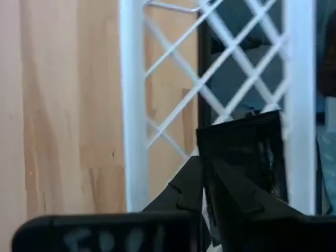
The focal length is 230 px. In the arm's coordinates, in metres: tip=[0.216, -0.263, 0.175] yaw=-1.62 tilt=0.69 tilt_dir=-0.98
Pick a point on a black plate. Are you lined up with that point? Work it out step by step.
Black plate: at (242, 143)
Going straight down, the gripper lands at: (114, 151)
Offset right in the picture ≈ 0.018 m
Offset up in the picture ≈ 0.012 m
Picture right, in the arm's axes = (cos(yaw), sin(yaw)) = (cos(-1.62), sin(-1.62)) = (-0.049, -0.999)
Picture up, in the arm's axes = (-sin(yaw), cos(yaw)) = (0.999, -0.049)
Move = offset right × picture right + offset up × picture up = 0.018 × (-0.049, -0.999) + 0.012 × (0.999, -0.049) = (0.011, -0.019) m
Target = tip + move = (0.216, -0.263) + (0.011, -0.019) = (0.227, -0.282) m
Length of the move = √(0.011² + (-0.019)²) = 0.022 m
Lined up (within 0.02 m)? 0.022 ≥ 0.02, so no
